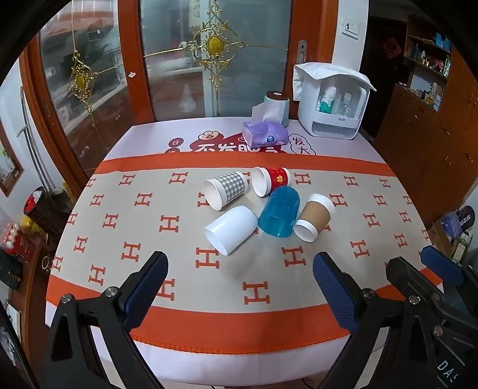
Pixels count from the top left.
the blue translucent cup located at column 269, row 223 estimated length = 10.8 centimetres
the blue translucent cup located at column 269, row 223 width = 6.8 centimetres
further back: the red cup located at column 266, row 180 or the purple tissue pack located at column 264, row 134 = The purple tissue pack
